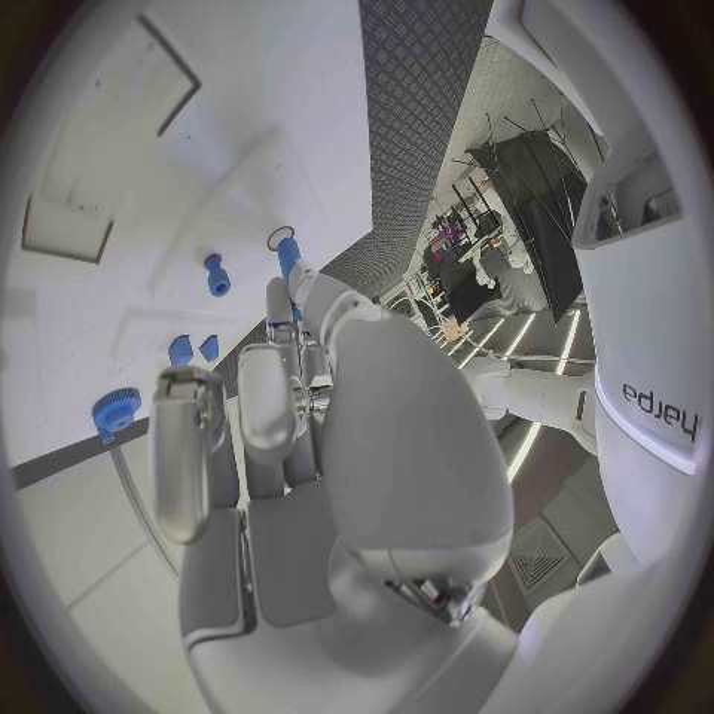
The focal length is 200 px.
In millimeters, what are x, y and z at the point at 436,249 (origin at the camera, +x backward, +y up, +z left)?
(-2023, 971, -974)

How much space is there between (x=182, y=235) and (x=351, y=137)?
0.110 meters

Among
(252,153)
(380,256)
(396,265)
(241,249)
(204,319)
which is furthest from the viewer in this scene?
(396,265)

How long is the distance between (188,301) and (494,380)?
1.688ft

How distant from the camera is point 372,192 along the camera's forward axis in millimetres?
166

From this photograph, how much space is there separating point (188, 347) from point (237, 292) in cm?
6.0

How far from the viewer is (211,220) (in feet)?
0.277

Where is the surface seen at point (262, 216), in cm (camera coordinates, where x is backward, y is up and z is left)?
(-10.9, 7.1, 5.6)

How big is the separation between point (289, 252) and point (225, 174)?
0.061 meters

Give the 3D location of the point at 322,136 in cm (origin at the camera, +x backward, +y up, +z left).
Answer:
(-8.6, 9.9, 1.6)

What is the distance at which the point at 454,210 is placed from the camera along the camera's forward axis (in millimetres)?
2125

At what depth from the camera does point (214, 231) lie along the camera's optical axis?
91mm

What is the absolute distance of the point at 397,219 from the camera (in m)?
0.249

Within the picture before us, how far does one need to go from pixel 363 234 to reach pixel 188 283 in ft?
0.627

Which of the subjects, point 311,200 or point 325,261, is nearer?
point 311,200

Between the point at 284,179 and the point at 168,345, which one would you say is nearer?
the point at 284,179

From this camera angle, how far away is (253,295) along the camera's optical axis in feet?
0.593

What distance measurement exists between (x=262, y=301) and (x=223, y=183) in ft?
0.451

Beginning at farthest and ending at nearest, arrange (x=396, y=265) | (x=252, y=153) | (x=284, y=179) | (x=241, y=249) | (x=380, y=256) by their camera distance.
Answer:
(x=396, y=265), (x=380, y=256), (x=241, y=249), (x=284, y=179), (x=252, y=153)

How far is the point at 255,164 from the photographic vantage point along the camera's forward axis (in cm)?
7.7

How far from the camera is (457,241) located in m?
2.078

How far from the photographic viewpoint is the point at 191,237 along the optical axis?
0.082 meters

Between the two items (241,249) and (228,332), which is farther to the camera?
(228,332)
